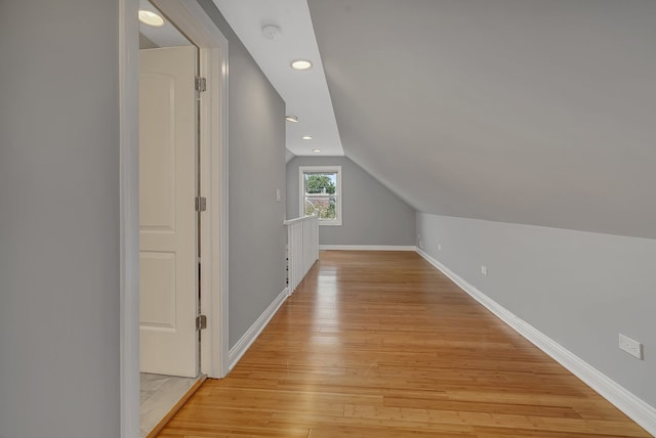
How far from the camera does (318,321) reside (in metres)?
2.77

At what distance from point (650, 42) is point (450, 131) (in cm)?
122

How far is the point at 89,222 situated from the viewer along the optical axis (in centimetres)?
98

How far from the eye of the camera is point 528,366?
1.99 metres

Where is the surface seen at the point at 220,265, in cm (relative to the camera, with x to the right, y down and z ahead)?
(-64, 28, 182)

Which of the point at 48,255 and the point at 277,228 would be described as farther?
the point at 277,228

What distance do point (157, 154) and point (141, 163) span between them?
11 cm

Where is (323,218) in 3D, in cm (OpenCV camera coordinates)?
(-11, -1, 750)

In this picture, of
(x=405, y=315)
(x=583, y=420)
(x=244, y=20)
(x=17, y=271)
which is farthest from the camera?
(x=405, y=315)

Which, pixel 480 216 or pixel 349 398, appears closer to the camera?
pixel 349 398

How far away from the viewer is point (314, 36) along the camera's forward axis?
2.07m

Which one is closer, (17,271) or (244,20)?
(17,271)

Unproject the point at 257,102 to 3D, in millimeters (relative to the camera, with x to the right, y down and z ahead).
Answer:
(-577, -956, 2523)

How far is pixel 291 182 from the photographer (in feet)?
24.5

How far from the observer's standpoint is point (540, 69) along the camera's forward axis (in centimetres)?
107

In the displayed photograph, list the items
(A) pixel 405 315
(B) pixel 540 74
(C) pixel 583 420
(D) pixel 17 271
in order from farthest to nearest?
(A) pixel 405 315 > (C) pixel 583 420 > (B) pixel 540 74 > (D) pixel 17 271

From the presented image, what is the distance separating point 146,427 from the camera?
1442 millimetres

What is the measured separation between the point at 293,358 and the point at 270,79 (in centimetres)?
235

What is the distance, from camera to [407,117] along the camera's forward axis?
2.26 meters

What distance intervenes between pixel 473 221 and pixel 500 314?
115cm

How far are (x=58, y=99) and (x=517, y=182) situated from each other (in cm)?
225

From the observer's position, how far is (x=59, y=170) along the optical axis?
91cm

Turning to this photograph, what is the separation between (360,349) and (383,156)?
8.14ft
